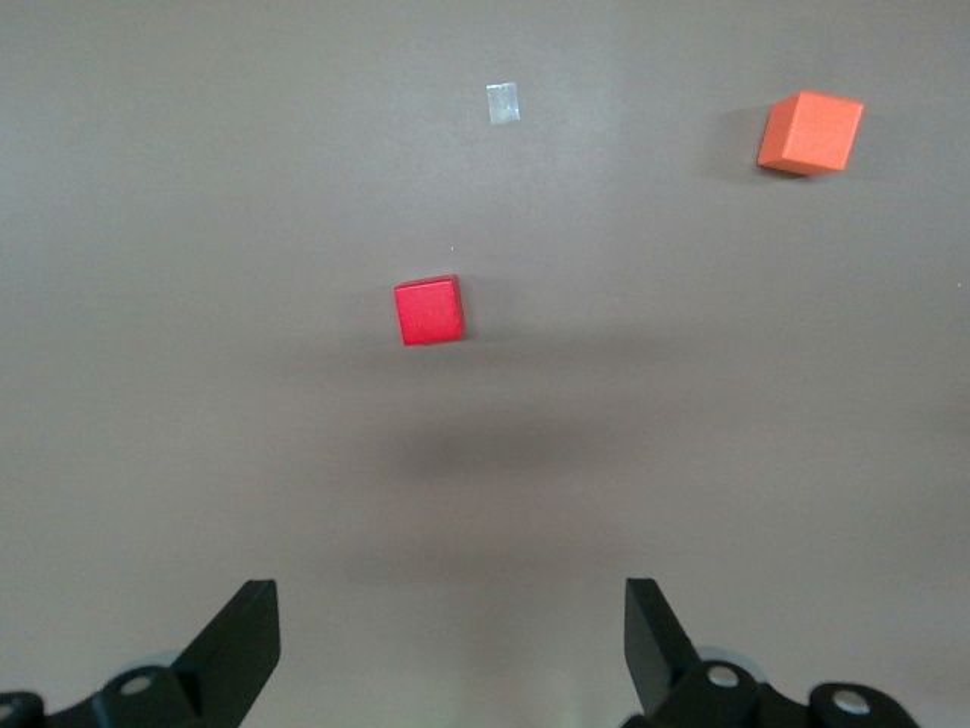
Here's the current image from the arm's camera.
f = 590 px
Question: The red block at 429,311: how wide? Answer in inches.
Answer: Close to 2 inches.

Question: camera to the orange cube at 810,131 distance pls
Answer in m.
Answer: 0.44 metres.

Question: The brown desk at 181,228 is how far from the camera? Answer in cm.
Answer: Close to 51 centimetres.

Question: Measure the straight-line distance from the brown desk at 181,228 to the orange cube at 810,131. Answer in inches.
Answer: Around 21 inches.

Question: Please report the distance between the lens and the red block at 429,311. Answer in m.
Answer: Approximately 0.48 metres.

